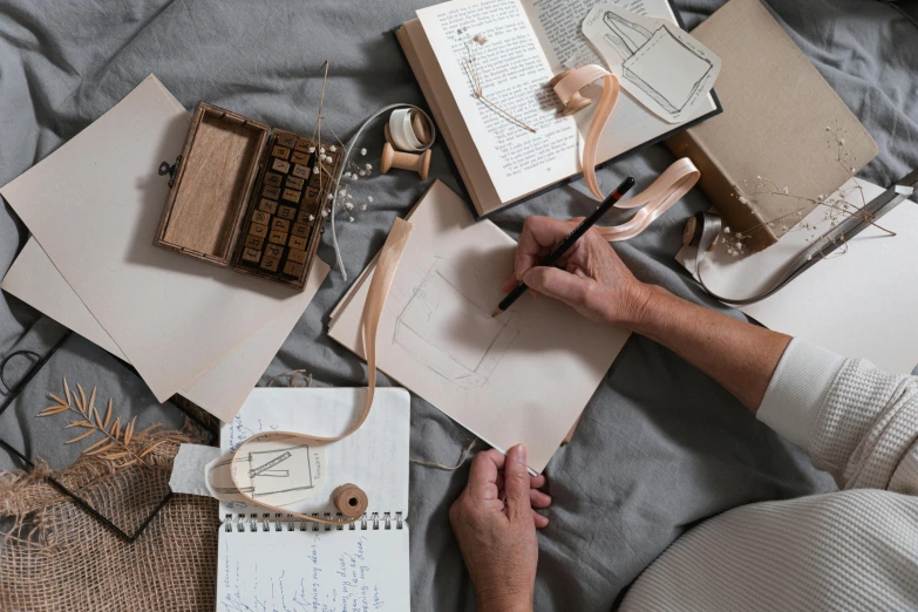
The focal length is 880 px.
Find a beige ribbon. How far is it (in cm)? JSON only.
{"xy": [371, 326], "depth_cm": 72.0}
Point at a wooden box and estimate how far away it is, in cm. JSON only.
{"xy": [247, 196], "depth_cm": 70.7}
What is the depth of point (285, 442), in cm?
71.7
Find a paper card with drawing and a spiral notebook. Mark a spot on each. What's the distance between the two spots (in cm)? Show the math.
Paper card with drawing: pixel (480, 346), depth ≈ 74.5 cm
Spiral notebook: pixel (308, 545), depth ≈ 71.7 cm
Gap in the image plane ≈ 21.4 cm
Depth gap = 74.5 - 71.7 = 2.8 cm
Straight-line distance = √(gap in the image plane² + depth gap²) = √(21.4² + 2.8²) = 21.6 cm
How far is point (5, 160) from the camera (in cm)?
70.5
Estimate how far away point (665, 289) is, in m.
0.753
